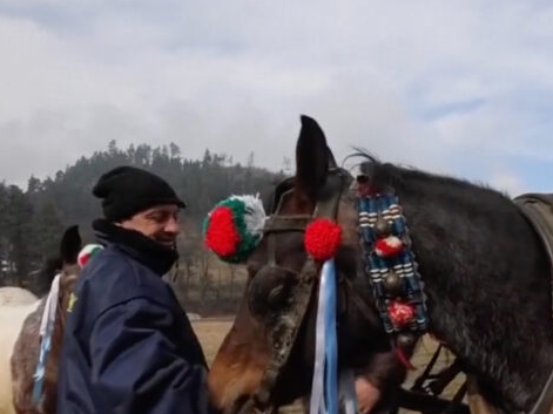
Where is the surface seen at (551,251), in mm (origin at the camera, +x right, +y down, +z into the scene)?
(953, 155, 2824)

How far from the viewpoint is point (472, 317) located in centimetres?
276

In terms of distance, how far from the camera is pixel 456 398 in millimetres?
3378

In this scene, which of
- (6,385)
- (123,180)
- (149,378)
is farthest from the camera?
(6,385)

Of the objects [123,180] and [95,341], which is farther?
[123,180]

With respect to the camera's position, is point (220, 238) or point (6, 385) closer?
point (220, 238)

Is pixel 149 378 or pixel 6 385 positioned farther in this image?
pixel 6 385

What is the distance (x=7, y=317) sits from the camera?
9.00 metres

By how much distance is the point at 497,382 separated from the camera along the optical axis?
2.79 metres

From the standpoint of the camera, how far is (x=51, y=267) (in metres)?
7.99

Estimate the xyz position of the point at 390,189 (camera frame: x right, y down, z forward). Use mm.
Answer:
(391, -60, 2807)

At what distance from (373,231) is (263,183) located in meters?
0.87

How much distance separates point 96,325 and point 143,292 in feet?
0.62

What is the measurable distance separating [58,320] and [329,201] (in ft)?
14.9

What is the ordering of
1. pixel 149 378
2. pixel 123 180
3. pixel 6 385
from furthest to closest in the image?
pixel 6 385 > pixel 123 180 > pixel 149 378

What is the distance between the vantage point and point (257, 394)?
8.81ft

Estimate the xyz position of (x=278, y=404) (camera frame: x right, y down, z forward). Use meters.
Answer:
(0.01, 0.66, 2.76)

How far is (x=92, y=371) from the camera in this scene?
8.99 feet

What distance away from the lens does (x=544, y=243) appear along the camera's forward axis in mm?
2879

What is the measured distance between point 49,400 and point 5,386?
1763 millimetres

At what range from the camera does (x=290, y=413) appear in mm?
2885

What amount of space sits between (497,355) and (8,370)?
644 centimetres

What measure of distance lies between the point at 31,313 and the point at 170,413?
603 cm
